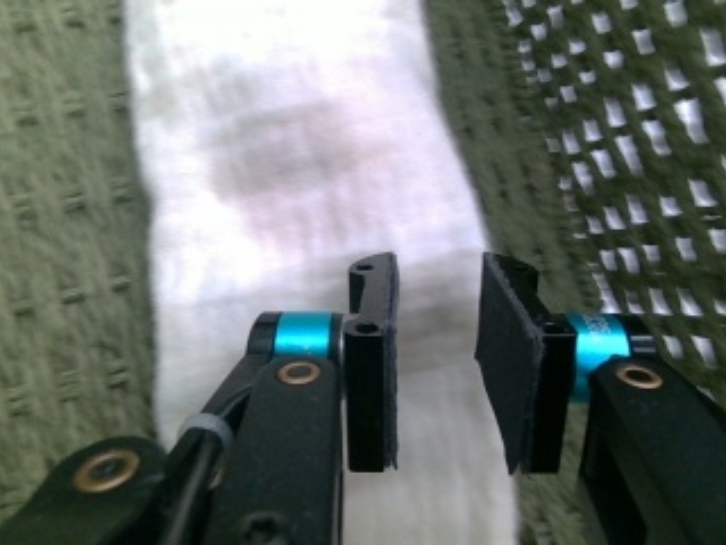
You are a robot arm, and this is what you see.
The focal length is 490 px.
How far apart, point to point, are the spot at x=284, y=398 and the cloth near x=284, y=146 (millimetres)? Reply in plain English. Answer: Just about 89 mm.
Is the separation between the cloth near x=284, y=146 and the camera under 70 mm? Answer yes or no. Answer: no
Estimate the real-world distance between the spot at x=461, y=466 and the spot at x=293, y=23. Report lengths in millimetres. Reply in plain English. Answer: Estimated: 133 mm.
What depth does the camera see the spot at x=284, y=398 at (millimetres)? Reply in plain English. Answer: I'd estimate 66 mm.
